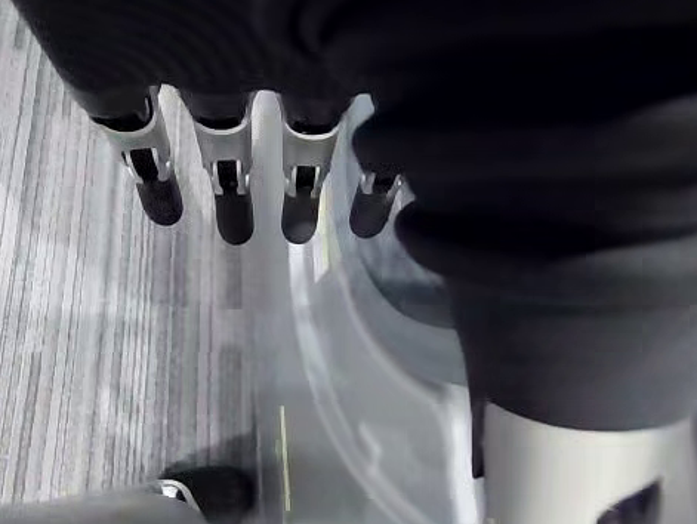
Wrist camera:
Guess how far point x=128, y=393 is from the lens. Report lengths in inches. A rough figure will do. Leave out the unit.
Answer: 19
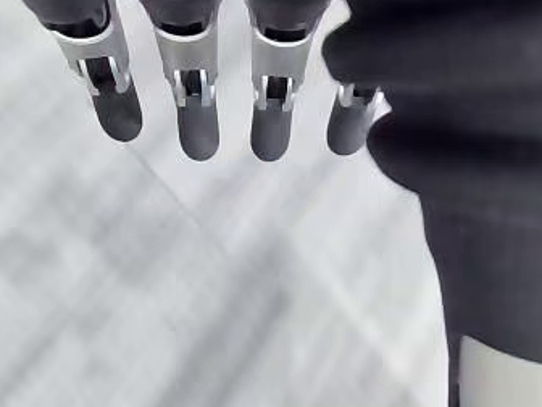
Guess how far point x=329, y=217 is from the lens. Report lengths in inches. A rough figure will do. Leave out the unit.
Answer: 32
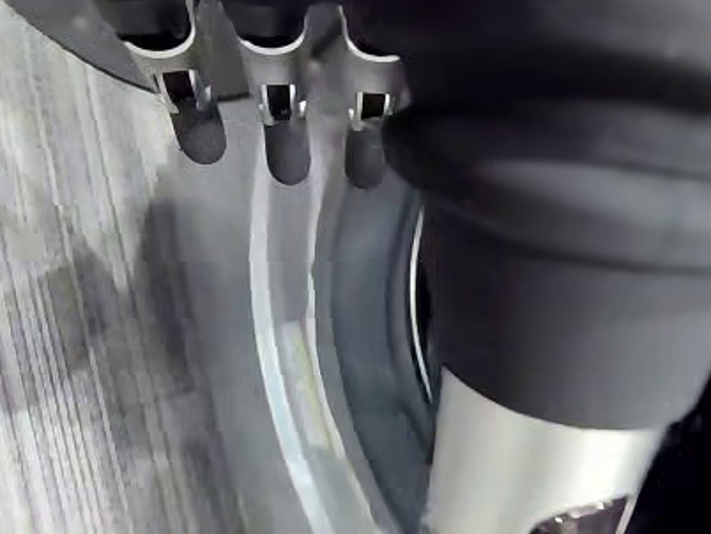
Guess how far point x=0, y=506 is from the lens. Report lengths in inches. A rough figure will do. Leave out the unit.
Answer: 20
